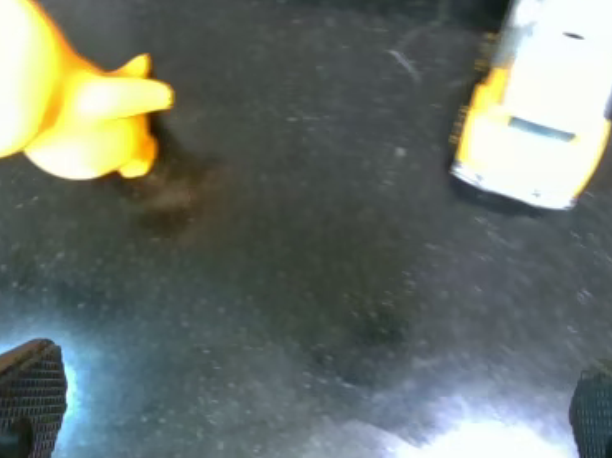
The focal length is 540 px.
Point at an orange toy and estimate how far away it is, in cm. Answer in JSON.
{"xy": [5, 81], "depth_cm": 19.9}
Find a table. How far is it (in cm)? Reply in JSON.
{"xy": [320, 252], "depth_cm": 29.0}
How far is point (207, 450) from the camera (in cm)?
27.4
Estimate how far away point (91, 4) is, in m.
0.348
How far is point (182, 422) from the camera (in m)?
0.280
